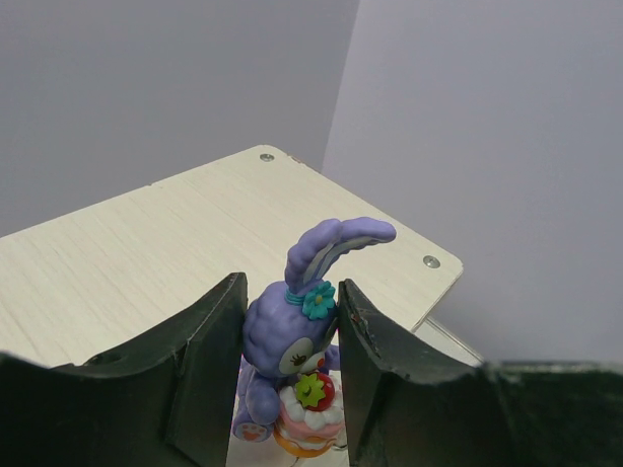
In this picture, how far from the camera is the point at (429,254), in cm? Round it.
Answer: About 27 cm
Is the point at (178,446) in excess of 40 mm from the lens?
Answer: Yes
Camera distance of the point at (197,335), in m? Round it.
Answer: About 0.09 m
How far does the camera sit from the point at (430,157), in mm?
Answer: About 655 mm
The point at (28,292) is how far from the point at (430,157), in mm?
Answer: About 590 mm
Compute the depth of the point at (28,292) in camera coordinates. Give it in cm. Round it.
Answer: About 19 cm
